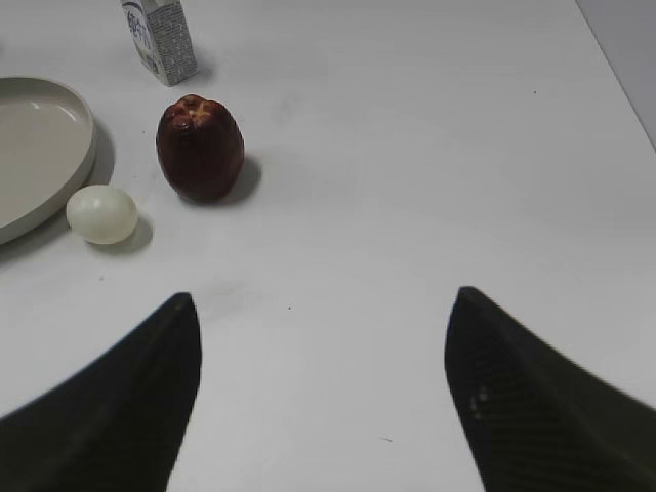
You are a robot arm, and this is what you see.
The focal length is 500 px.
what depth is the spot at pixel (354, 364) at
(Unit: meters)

Maybe 0.338 meters.

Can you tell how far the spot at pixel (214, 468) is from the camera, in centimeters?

About 30.4 centimeters.

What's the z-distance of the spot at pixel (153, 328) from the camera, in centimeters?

Approximately 9.9 centimeters.

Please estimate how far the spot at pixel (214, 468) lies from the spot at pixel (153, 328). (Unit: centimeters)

approx 24.2 centimeters

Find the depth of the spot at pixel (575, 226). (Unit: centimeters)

I'd say 39.7 centimeters.

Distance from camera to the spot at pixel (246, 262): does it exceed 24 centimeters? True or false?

True

